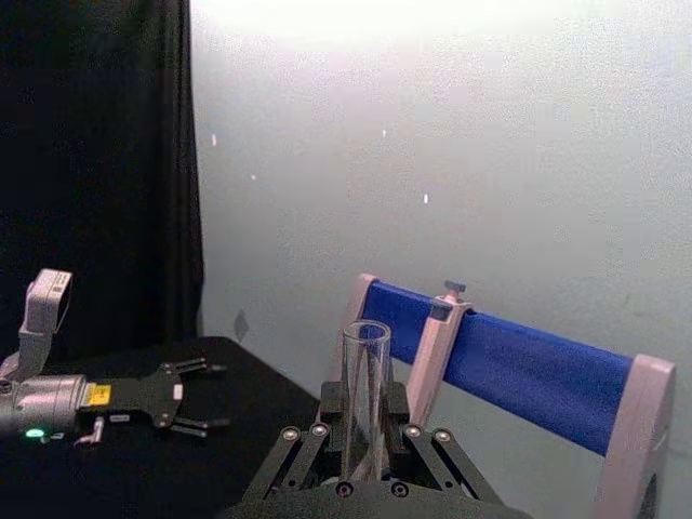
Input: how far away is the test tube at (366, 380) from the spot at pixel (390, 281)
(Unit: centimeters)
Output: It comes to 45.9 cm.
Input: Tell me the distance between the spot at pixel (51, 396) and the spot at pixel (527, 195). (Unit: centimeters)
Output: Roughly 51.7 cm in a straight line.
Input: what is distance between the spot at pixel (388, 212) and the spot at pixel (306, 457)
(Unit: centimeters)
Output: The distance is about 48.9 cm.
Input: Which is at less depth: the test tube at (366, 380) or the spot at pixel (527, 195)?
Output: The test tube at (366, 380), I think.
Input: Estimate depth: the spot at pixel (109, 351). (Unit: centimeters)
Output: It's about 100.3 cm away.
Input: Camera-wise, the spot at pixel (51, 396) or the spot at pixel (388, 212), which is closer?
Output: The spot at pixel (51, 396) is the nearer one.
